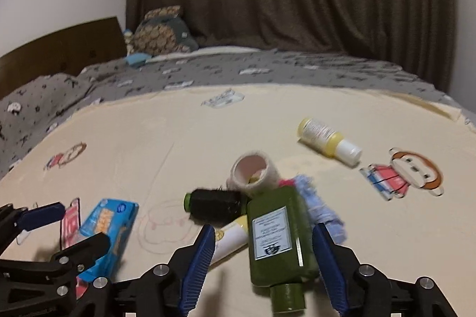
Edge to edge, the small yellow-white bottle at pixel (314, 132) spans 3.1 centimetres.
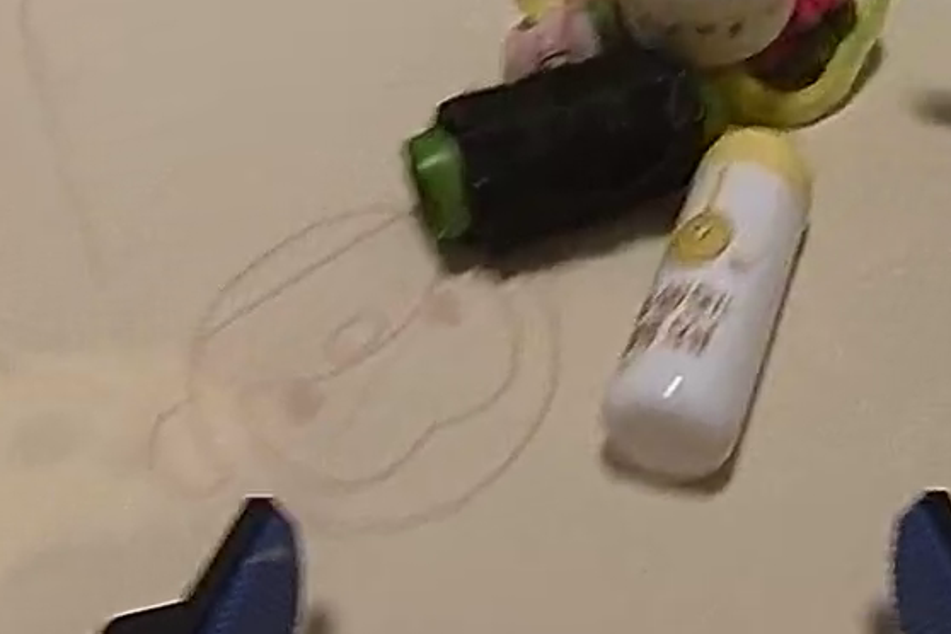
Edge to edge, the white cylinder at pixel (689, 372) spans 1.9 centimetres.
